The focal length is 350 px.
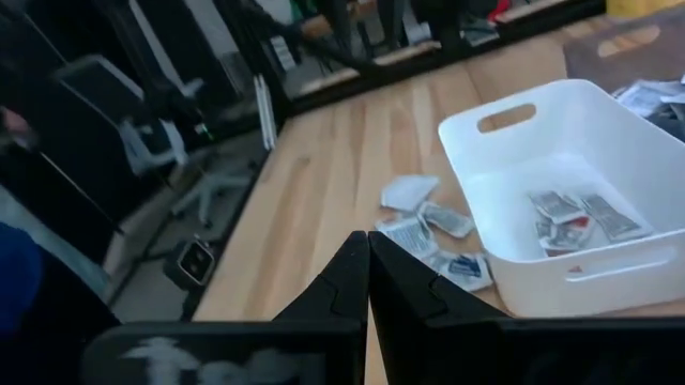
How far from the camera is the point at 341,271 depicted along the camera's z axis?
78 mm

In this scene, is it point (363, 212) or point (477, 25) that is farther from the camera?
point (477, 25)

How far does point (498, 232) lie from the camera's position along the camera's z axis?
320 mm

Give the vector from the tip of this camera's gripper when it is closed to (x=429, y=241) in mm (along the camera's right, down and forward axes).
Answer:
(77, 32, 232)

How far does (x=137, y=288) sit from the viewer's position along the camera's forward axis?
6.843ft

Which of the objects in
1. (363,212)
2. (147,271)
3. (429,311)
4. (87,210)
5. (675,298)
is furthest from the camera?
(87,210)

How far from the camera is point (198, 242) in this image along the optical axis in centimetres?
43.4

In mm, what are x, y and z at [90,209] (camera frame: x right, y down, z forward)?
(-1857, 144, 2559)

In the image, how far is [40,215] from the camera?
2.249 m

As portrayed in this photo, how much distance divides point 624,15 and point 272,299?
63.7 centimetres

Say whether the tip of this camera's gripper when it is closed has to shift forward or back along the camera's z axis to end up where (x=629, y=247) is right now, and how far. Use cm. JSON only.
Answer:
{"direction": "forward", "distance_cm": 7.7}

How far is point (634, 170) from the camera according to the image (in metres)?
0.272

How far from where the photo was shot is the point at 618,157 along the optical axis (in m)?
0.289

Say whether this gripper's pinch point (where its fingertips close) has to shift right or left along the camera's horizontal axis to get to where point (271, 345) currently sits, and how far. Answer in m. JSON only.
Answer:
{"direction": "left", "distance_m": 0.017}

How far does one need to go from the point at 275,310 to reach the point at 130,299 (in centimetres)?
210.3

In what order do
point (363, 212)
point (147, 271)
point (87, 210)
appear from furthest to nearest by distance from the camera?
point (87, 210) → point (147, 271) → point (363, 212)

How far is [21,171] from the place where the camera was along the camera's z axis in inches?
87.13

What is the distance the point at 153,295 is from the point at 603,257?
2214mm

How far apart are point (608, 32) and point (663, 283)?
0.291m

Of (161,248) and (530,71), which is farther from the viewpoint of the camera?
(161,248)

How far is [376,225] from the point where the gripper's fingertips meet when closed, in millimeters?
287

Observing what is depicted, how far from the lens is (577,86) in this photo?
1.039ft

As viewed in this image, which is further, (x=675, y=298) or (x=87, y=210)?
(x=87, y=210)

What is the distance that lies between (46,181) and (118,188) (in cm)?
47.8

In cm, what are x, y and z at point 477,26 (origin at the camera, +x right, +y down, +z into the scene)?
(26.6, -31.6, 66.6)

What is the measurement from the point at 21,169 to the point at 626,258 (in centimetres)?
300.3

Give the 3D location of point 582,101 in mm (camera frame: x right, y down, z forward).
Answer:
(223, -82, 316)
